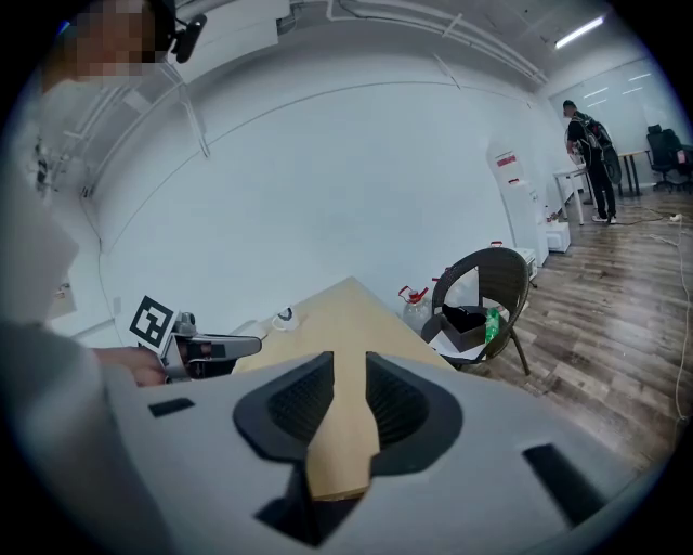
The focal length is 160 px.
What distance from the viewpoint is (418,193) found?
110.1cm

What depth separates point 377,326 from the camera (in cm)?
40.4

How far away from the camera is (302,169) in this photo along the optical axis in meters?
0.969

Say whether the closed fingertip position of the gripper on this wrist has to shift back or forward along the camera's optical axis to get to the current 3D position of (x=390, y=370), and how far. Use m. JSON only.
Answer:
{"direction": "back", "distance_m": 0.024}

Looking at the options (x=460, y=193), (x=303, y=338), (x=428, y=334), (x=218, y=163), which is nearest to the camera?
(x=303, y=338)

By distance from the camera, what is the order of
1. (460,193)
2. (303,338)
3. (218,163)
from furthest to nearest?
1. (460,193)
2. (218,163)
3. (303,338)

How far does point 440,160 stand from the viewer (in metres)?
1.097

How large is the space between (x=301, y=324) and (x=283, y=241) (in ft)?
1.941

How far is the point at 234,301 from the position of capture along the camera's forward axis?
0.993 metres

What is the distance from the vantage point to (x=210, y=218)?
2.988ft

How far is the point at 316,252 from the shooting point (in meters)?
1.044

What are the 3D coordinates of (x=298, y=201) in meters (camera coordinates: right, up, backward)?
(-0.330, 0.474, -0.991)

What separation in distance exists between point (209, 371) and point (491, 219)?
6.545 feet

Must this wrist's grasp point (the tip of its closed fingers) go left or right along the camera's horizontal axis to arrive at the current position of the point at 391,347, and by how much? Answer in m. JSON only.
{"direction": "right", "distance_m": 0.093}

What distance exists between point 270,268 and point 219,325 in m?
0.607

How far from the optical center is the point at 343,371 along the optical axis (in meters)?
0.306

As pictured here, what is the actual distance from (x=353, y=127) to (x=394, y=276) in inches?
45.62

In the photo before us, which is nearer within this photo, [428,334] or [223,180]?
[428,334]

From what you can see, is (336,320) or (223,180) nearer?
(336,320)

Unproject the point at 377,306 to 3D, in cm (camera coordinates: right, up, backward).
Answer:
(9.2, -10.5, -51.7)

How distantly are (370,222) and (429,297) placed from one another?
62.5 centimetres

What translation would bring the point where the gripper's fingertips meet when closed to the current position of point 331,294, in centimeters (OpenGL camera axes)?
(-8.6, -6.0, -77.8)

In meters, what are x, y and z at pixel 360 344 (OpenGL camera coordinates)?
(0.026, -0.168, -0.370)

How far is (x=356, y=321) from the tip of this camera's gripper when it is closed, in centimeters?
39.0

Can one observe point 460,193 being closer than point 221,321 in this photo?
No

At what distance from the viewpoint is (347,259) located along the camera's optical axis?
3.529ft

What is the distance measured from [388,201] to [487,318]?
93.0cm
